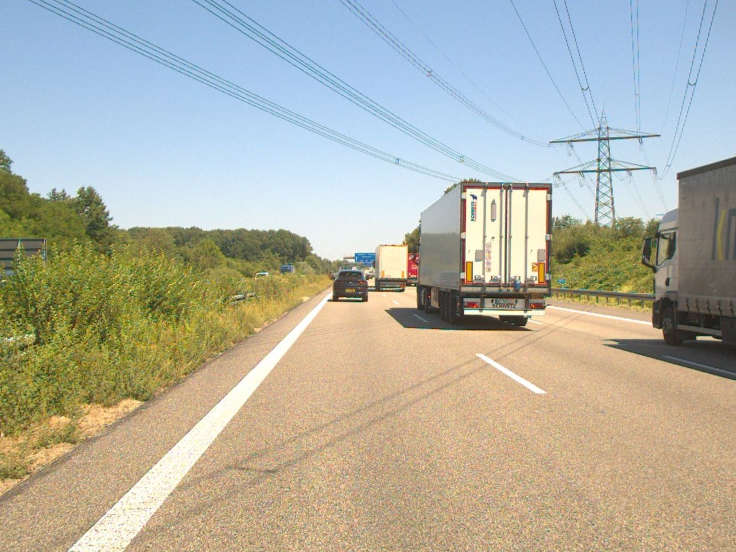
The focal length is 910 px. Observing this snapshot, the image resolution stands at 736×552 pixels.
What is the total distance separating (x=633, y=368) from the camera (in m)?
15.3

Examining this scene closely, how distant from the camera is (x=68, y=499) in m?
6.20

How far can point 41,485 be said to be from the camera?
21.4ft

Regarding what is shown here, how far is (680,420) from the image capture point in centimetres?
988

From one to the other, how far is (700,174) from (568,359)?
215 inches

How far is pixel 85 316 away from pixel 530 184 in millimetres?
15395

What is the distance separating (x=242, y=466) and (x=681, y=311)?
1575cm

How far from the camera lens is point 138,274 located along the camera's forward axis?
16.8 meters

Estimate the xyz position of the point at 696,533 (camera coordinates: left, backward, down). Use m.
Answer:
(-1.97, -5.48, 1.47)

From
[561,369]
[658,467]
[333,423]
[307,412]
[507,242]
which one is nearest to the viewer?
[658,467]

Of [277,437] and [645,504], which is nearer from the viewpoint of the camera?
[645,504]

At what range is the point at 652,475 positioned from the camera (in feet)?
23.0

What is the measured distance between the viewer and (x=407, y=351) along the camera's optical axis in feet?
60.4

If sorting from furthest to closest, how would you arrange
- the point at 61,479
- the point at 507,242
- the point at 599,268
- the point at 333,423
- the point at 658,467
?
the point at 599,268 > the point at 507,242 > the point at 333,423 > the point at 658,467 > the point at 61,479

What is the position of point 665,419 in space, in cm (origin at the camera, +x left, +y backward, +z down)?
(-323, -991, 148)

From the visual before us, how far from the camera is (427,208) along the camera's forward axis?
36508 mm

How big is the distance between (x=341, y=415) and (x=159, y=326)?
636 centimetres

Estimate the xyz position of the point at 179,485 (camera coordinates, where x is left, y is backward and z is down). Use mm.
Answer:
(1353, -6597, 1436)

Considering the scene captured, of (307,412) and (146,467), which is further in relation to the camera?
(307,412)

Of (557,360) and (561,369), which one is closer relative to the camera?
(561,369)

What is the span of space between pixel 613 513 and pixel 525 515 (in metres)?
0.59

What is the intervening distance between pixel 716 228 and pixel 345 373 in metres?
8.75

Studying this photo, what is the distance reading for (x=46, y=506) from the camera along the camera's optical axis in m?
5.92
